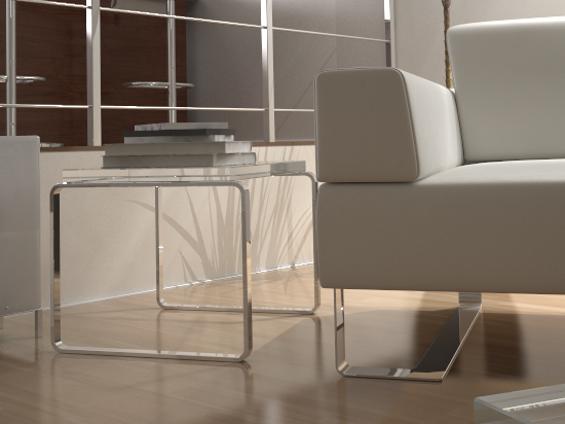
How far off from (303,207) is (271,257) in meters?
0.24

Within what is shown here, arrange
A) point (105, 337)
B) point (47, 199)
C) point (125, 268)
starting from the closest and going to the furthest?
1. point (105, 337)
2. point (47, 199)
3. point (125, 268)

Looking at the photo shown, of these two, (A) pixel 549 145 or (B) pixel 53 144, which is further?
(B) pixel 53 144

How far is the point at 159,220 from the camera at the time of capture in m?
2.53

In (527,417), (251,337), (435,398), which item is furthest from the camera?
(251,337)

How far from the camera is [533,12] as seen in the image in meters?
3.33

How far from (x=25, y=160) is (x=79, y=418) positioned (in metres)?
0.80

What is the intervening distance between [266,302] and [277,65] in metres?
1.90

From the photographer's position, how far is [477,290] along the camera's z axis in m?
1.55

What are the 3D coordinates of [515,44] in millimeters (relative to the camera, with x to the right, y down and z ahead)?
(559, -398, 2117)

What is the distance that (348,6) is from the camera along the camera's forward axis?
155 inches

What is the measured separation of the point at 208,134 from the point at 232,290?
91 cm

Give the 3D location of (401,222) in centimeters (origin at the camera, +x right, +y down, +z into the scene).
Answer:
(21, 2, 157)

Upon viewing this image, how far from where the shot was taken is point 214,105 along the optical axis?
4.57 m

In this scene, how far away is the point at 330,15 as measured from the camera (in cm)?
400

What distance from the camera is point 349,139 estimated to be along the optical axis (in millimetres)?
1585

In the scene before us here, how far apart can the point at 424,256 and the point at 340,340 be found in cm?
32

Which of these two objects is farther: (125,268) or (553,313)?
(125,268)

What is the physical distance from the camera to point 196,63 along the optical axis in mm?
4638

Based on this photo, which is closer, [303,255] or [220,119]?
[303,255]

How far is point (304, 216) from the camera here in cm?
336

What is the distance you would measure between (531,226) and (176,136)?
86cm

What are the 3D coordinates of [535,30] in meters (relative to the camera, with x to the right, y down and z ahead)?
(0.61, -0.43, 2.11)
